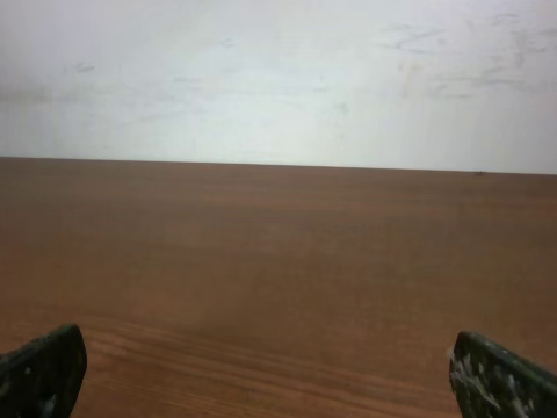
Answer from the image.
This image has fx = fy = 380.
Prompt: Judge whether the spot at pixel x=550, y=127 lies more than 1000 mm away from the camera.
1) No
2) Yes
Response: 1)

Prompt: farther from camera: the spot at pixel x=338, y=166 or the spot at pixel x=413, y=42?
1) the spot at pixel x=413, y=42
2) the spot at pixel x=338, y=166
Response: 2)

Prompt: From the camera, how far is the spot at pixel x=511, y=102?
1) 520 mm
2) 297 mm
Response: 1)

Prompt: Looking at this photo, is the spot at pixel x=541, y=148 farther from the camera than the spot at pixel x=23, y=143?
1) No
2) Yes
Response: 1)

